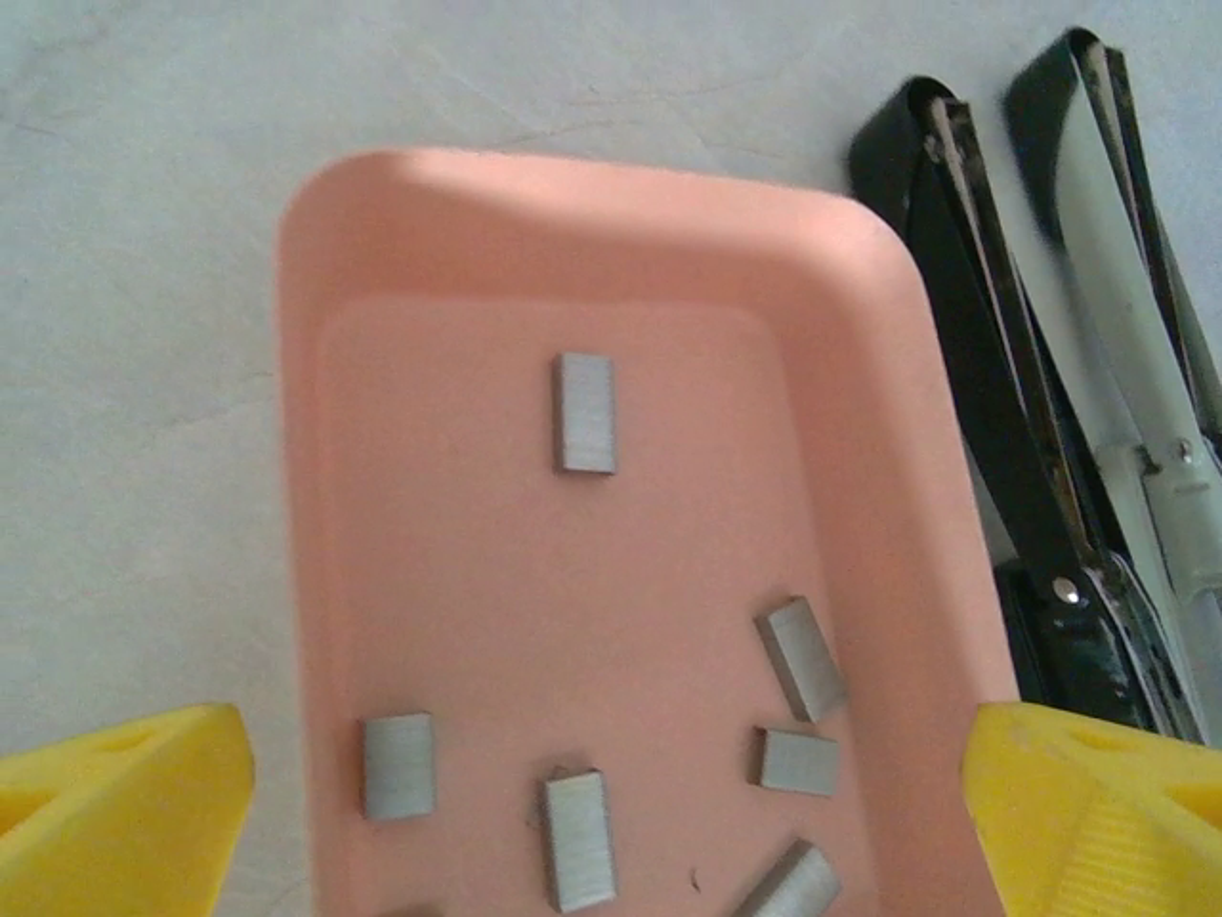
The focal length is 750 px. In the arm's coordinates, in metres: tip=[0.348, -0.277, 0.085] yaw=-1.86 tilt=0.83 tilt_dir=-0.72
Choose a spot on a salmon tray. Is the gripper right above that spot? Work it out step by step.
Salmon tray: at (575, 191)
Going straight down, the gripper lands at: (472, 722)
Offset right in the picture ≈ 0.004 m
Offset up in the picture ≈ 0.095 m
Picture right, in the arm's axes = (cos(yaw), sin(yaw)) = (cos(-1.86), sin(-1.86)) = (-0.285, -0.958)
Picture up, in the arm's axes = (-sin(yaw), cos(yaw)) = (0.958, -0.285)
Move = offset right × picture right + offset up × picture up = 0.004 × (-0.285, -0.958) + 0.095 × (0.958, -0.285) = (0.090, -0.031) m
Target = tip + move = (0.348, -0.277) + (0.090, -0.031) = (0.438, -0.308) m
Distance to move = √(0.090² + (-0.031)²) = 0.095 m
Lined up (within 0.02 m)? 0.095 ≥ 0.02, so no
